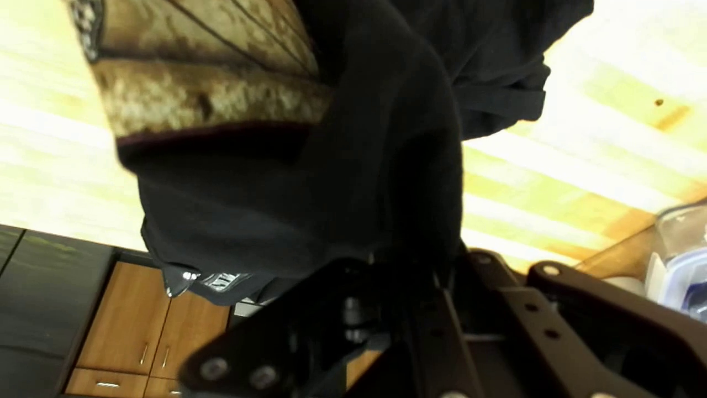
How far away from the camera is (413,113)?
5.08 inches

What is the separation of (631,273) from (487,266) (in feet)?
1.75

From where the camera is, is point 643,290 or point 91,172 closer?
point 91,172

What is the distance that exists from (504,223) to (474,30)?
0.880ft

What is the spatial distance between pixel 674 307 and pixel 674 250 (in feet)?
0.35

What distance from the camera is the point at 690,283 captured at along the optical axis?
0.42 meters

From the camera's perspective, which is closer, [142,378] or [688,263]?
[688,263]

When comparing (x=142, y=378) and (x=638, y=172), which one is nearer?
(x=638, y=172)

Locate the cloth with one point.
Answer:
(310,199)

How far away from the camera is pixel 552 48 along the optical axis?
0.27m

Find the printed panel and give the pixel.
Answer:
(210,90)

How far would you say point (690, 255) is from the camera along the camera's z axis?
0.38 meters

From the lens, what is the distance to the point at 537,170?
1.224ft

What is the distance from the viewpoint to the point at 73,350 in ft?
6.32

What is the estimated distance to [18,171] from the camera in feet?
1.17

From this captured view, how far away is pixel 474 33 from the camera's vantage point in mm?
227

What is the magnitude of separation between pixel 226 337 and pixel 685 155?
0.43 m

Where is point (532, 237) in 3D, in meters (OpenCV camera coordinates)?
(0.207, 0.045, 0.470)

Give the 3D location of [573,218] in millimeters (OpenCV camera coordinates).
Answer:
(238, 21, 439)
